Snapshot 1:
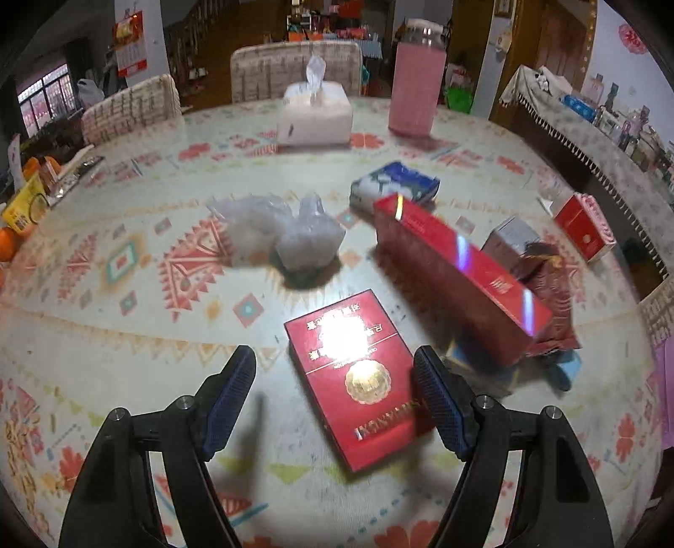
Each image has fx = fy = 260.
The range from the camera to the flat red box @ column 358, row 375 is 4.8 inches.
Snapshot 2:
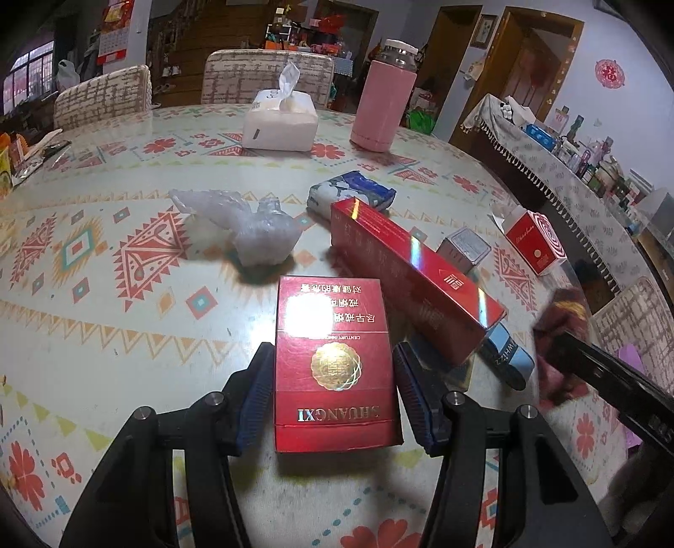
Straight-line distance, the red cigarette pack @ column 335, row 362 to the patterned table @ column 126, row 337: 5.3 inches.
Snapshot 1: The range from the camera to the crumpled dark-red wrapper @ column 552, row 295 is 4.7 inches.
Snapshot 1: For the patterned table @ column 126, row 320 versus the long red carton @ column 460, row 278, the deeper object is the patterned table.
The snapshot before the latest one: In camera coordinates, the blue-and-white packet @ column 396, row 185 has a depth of 8.1 inches.
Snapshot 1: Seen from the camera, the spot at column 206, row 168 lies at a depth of 10.8 inches.
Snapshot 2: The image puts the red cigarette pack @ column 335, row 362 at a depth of 4.4 inches.
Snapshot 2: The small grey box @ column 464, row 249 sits 7.7 inches from the camera.
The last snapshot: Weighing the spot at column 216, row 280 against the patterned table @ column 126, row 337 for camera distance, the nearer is the patterned table @ column 126, row 337.
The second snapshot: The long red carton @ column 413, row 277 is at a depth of 5.5 inches.
